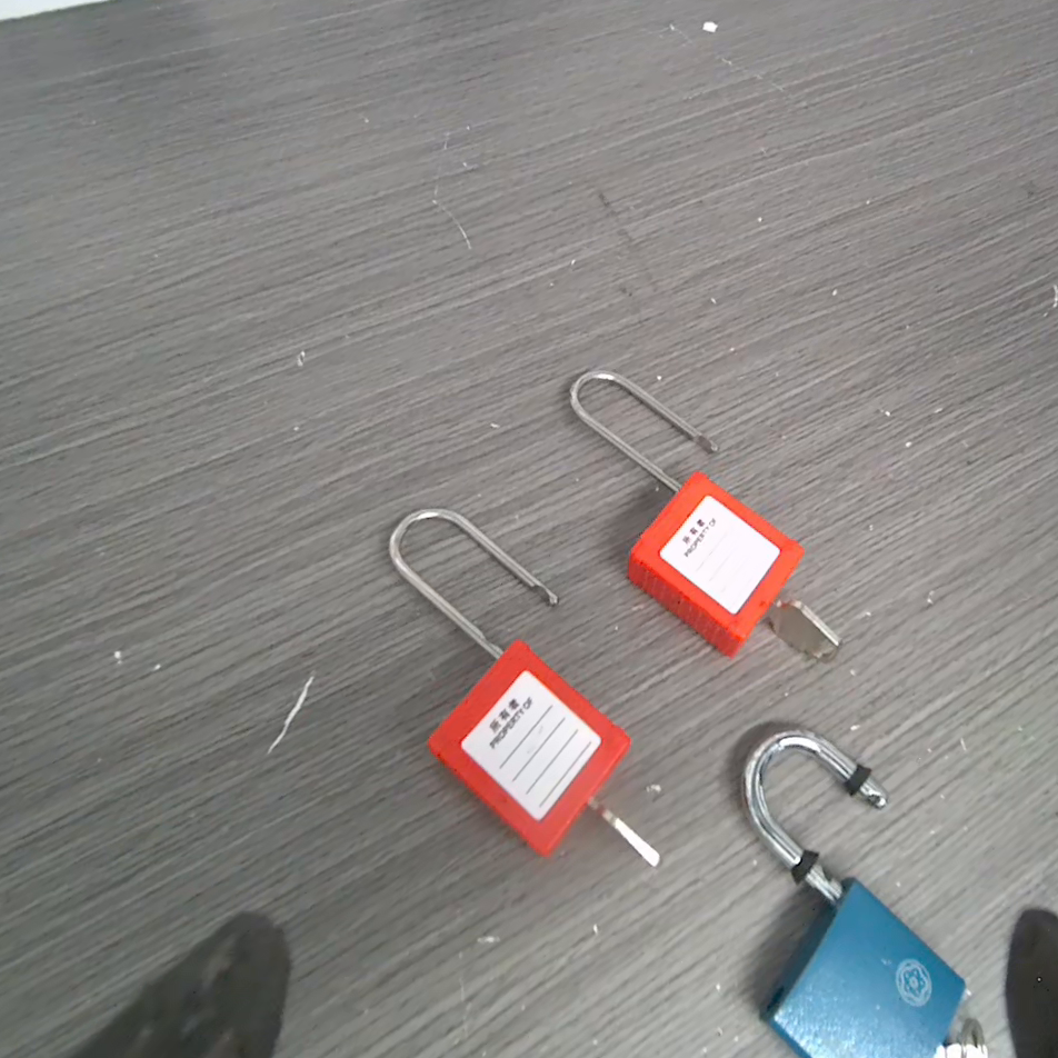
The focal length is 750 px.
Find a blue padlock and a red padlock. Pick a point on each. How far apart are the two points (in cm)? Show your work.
Blue padlock: pixel (869, 996), depth ≈ 20.1 cm
Red padlock: pixel (714, 560), depth ≈ 24.2 cm
Difference in the image plane ≈ 11.5 cm
Depth difference = 24.2 - 20.1 = 4.1 cm
Distance = sqrt(difference in the image plane^2 + depth difference^2) = sqrt(11.5^2 + 4.1^2) = 12.2 cm
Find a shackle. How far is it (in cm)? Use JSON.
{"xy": [796, 741], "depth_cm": 23.7}
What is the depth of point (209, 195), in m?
0.310
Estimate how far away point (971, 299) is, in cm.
32.8
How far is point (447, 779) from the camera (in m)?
0.227
